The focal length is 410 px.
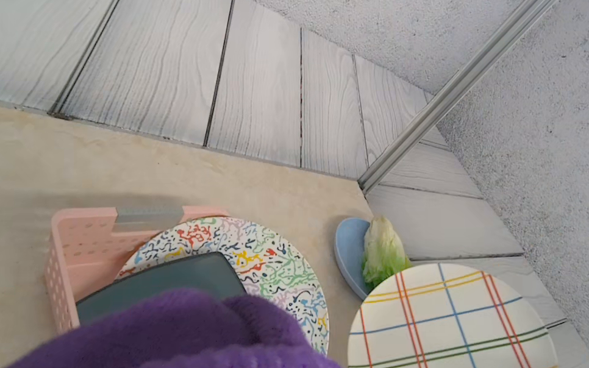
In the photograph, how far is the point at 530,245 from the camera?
2.428 feet

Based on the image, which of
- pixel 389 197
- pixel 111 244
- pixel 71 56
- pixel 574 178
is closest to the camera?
pixel 111 244

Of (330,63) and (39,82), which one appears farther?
(330,63)

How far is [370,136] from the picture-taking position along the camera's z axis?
2.903 ft

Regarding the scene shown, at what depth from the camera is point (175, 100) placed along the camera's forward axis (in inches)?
25.23

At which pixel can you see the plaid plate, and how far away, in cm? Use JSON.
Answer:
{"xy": [444, 331], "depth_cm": 44.7}

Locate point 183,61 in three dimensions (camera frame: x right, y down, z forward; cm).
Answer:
(-16.1, -16.4, 60.2)

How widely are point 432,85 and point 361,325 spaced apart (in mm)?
557

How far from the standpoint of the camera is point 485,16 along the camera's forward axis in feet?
2.484

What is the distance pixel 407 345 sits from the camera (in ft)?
1.461

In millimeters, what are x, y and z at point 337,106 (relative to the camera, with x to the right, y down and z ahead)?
(84, -137, 790)

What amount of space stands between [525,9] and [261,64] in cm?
49.1

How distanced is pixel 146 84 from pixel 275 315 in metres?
0.575

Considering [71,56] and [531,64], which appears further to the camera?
[531,64]

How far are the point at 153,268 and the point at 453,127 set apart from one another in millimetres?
672

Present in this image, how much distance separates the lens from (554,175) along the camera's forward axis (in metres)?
0.721

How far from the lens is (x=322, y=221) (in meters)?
0.800

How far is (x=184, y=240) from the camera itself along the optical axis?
0.479 meters
